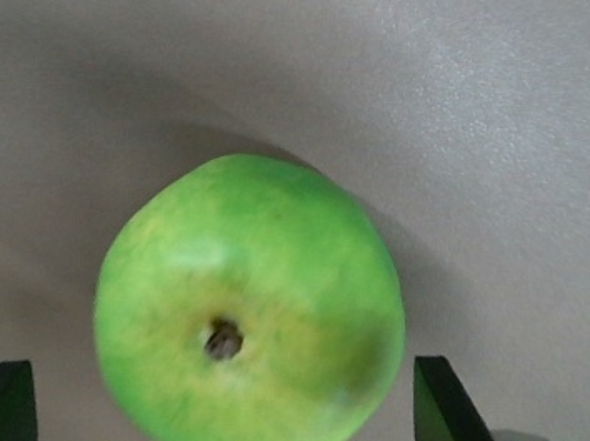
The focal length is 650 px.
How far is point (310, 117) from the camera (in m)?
0.197
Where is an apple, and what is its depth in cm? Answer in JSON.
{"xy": [250, 308], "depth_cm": 14.1}
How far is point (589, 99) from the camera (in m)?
0.188
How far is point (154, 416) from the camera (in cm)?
14.8
